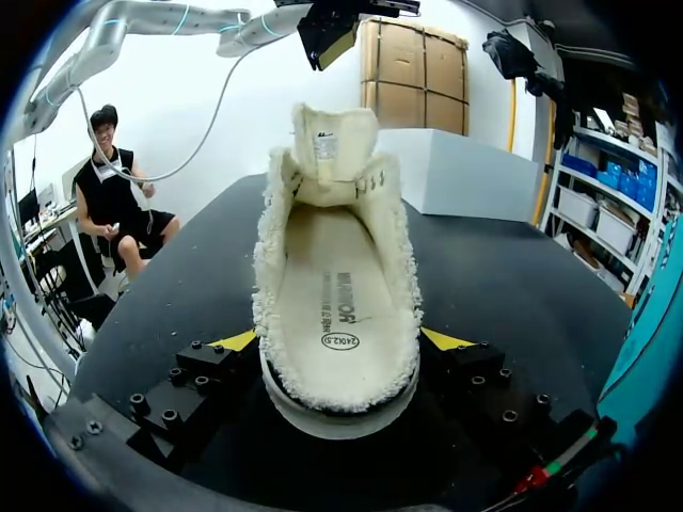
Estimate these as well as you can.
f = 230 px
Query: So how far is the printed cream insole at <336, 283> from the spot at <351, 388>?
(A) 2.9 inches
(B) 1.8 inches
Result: A
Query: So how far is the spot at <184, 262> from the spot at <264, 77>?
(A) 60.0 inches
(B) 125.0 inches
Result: A
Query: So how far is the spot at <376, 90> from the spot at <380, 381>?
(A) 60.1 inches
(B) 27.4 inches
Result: A
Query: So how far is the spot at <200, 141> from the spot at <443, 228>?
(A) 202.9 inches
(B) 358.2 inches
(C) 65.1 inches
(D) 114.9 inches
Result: C
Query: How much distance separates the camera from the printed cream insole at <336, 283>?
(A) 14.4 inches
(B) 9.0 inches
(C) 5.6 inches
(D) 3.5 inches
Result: C
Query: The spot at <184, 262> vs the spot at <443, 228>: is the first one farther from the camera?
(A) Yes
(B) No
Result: B
